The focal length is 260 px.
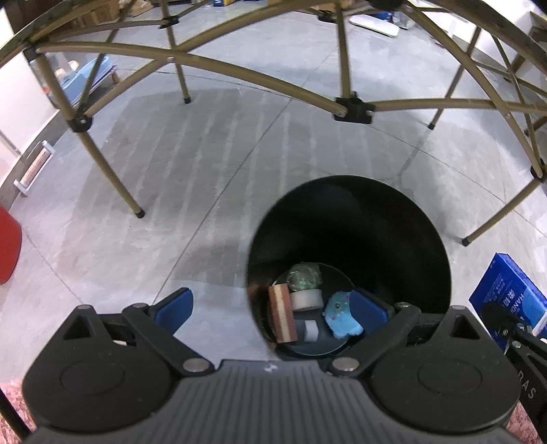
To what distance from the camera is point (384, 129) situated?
0.705 m

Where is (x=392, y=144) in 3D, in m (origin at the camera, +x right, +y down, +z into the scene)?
(0.361, -0.251, 0.677)

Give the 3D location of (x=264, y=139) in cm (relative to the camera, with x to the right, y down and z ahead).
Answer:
(-2.4, -24.3, 67.2)

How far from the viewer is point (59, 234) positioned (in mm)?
547

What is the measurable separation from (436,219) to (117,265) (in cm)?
80.6

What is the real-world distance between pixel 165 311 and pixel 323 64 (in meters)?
1.076

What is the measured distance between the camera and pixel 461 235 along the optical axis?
0.555 metres

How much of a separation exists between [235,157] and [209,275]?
0.311m

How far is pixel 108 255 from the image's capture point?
1.726 feet

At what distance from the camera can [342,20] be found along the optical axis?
0.290 metres

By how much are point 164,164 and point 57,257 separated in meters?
0.413

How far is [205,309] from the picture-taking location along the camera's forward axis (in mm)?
484

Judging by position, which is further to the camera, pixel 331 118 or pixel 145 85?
pixel 145 85

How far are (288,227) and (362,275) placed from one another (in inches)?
8.35

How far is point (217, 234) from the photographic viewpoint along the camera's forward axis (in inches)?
21.75

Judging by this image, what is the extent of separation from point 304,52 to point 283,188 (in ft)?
2.464

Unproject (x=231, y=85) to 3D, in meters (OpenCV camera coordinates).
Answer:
(-0.144, -0.501, 0.789)

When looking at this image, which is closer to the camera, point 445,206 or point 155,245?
point 155,245

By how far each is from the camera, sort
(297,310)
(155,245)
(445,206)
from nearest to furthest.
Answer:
(297,310) → (155,245) → (445,206)

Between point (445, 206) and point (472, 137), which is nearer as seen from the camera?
point (445, 206)

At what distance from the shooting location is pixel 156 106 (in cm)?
75.2

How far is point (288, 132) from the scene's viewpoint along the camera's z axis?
2.244 ft

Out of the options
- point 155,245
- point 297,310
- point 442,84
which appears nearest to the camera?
point 297,310
